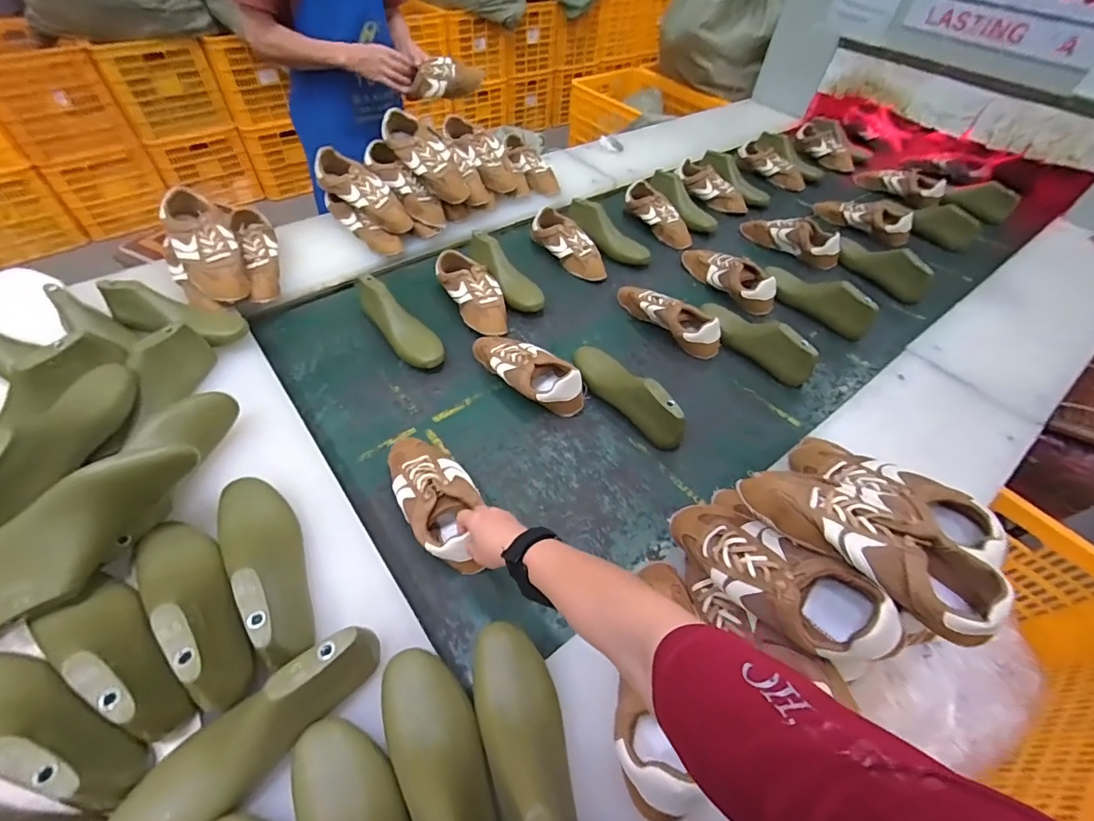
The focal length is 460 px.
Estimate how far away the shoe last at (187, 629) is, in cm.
51.4
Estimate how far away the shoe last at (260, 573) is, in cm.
54.1
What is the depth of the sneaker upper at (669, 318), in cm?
95.4
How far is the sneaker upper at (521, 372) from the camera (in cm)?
84.1
